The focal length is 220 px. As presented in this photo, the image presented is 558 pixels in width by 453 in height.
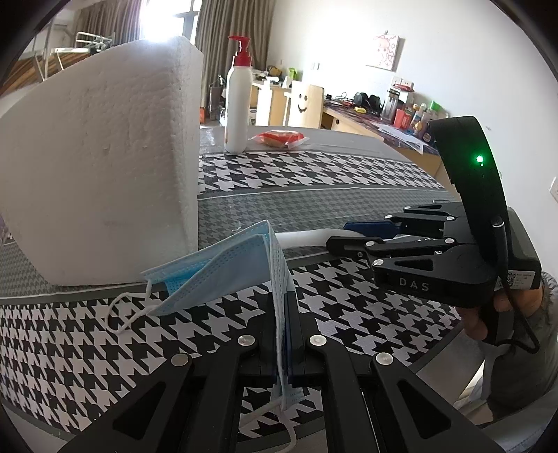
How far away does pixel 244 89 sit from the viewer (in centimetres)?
25.6

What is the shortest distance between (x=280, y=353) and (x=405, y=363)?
12.4cm

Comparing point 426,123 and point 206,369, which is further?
point 426,123

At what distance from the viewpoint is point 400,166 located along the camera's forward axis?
0.43m

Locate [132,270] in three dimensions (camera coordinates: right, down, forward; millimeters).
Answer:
(-112, 21, 133)

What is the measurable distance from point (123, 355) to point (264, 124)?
2010 millimetres

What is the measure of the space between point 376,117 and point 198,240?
4.201 ft

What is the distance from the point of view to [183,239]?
0.427 ft

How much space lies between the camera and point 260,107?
1.73 meters

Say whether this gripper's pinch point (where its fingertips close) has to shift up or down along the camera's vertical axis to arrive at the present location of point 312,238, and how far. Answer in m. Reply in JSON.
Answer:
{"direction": "up", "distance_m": 0.039}

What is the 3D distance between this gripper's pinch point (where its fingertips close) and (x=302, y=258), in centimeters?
6.7

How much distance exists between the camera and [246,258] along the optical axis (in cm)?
12.0

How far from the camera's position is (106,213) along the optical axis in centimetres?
9.3

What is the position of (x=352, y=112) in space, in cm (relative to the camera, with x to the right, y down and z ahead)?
(37.3, -68.2, 92.9)

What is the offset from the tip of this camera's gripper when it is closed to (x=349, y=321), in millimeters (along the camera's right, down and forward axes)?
(54, 26, 22)

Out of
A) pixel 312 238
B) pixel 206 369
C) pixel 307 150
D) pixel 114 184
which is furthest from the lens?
pixel 307 150

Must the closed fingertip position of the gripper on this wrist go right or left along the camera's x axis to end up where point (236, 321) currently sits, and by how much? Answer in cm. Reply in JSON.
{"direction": "left", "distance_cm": 3.0}

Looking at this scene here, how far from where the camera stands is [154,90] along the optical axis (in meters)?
0.06

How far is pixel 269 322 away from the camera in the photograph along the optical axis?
8.5 cm

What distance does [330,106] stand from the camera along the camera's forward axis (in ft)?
3.07

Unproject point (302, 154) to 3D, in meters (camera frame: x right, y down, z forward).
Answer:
(0.039, -0.159, 0.360)

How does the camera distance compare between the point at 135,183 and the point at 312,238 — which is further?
the point at 312,238

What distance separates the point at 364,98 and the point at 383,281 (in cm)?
137.1

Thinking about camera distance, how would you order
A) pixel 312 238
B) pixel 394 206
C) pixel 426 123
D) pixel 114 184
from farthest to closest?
pixel 426 123
pixel 394 206
pixel 312 238
pixel 114 184

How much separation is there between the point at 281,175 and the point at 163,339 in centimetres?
24.8

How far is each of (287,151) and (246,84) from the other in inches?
5.69

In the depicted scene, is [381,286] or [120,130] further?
[381,286]
